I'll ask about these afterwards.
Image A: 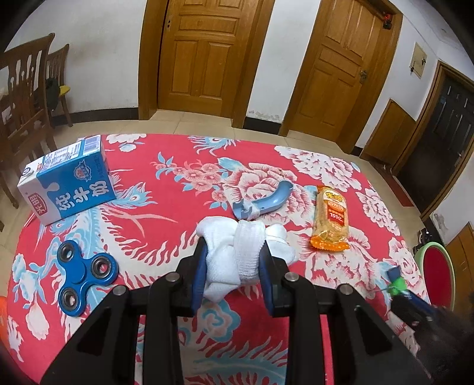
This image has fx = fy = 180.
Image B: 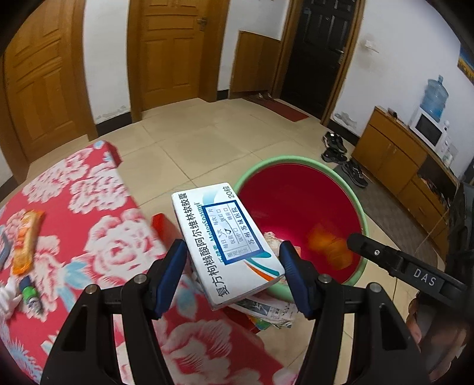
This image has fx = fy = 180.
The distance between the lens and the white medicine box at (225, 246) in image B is 0.4 ft.
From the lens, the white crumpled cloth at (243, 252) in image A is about 0.3 ft away.
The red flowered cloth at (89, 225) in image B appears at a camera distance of 0.6 ft.
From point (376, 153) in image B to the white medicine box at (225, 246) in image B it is 5.4 ft.
